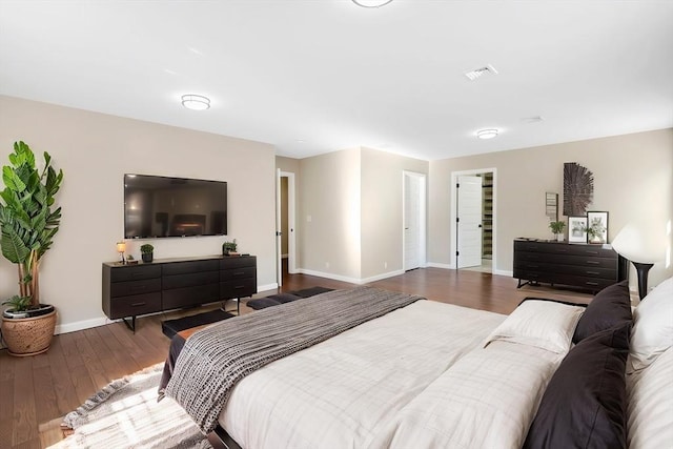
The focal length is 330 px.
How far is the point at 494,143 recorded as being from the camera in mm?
5758

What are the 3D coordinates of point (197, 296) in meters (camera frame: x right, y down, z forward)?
(-1.71, 0.88, 4.07)

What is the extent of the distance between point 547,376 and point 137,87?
372 cm

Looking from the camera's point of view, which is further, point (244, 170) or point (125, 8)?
point (244, 170)

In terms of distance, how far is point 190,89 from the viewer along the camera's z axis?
3.15m

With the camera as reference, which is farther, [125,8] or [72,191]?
[72,191]

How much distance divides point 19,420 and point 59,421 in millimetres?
252

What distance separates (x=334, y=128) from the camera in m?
4.58

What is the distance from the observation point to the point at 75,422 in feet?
6.61

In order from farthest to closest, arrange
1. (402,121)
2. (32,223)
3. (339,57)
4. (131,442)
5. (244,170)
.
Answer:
1. (244,170)
2. (402,121)
3. (32,223)
4. (339,57)
5. (131,442)

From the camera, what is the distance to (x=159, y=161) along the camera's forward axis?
4262mm

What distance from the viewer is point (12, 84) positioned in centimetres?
302

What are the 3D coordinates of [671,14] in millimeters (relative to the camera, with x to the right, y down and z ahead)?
(2047, -1285, 2025)

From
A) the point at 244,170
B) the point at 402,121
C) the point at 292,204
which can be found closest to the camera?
the point at 402,121

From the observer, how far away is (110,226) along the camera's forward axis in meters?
3.88

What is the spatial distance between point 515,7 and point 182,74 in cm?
252

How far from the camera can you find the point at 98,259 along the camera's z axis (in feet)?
12.5

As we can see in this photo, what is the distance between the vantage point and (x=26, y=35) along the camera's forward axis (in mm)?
2225

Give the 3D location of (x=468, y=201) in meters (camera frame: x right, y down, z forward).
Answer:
(2.96, -0.52, 7.43)

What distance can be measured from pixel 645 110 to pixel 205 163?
5.60 meters

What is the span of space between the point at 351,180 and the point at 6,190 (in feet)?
14.5

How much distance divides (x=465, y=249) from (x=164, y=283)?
6075mm
